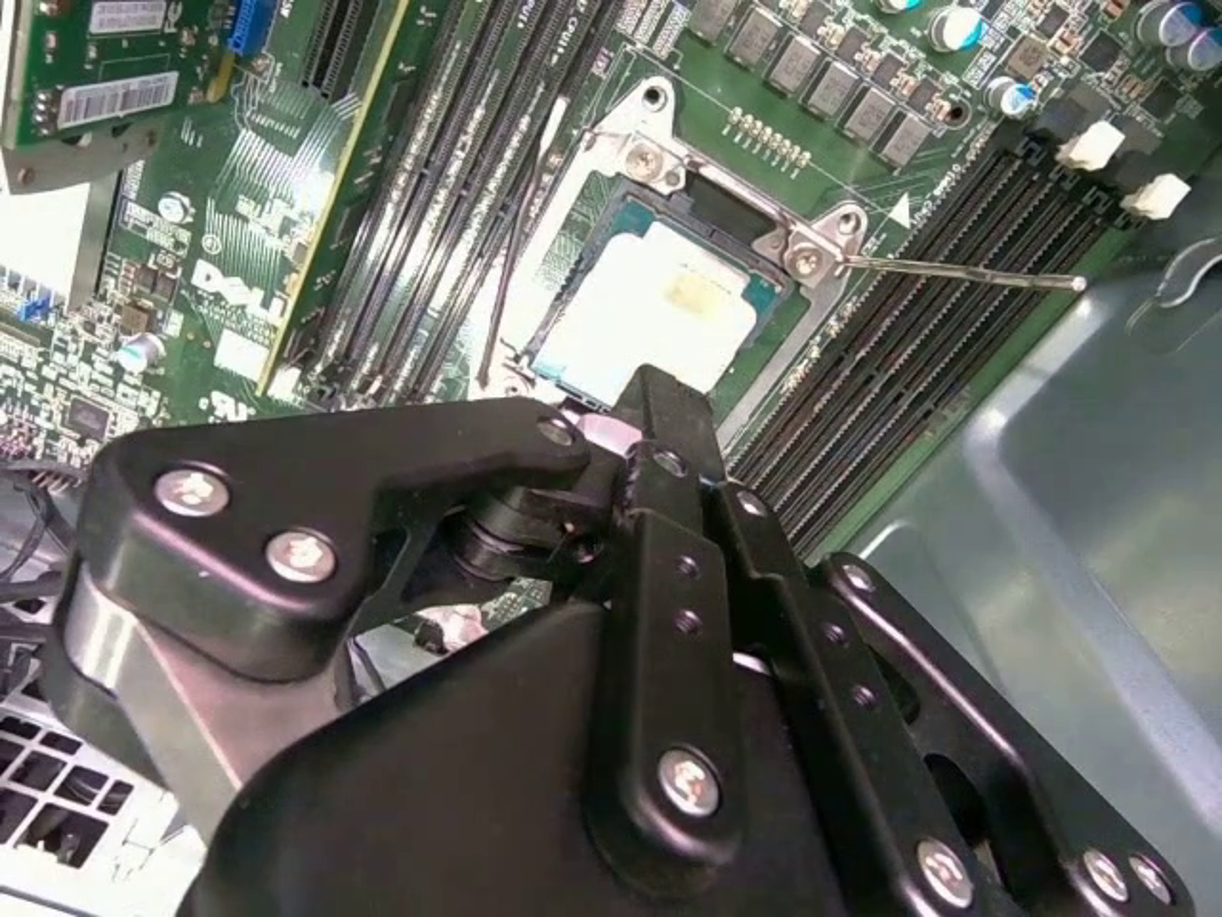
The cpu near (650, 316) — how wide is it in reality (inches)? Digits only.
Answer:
1.7
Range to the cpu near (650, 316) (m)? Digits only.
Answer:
0.194
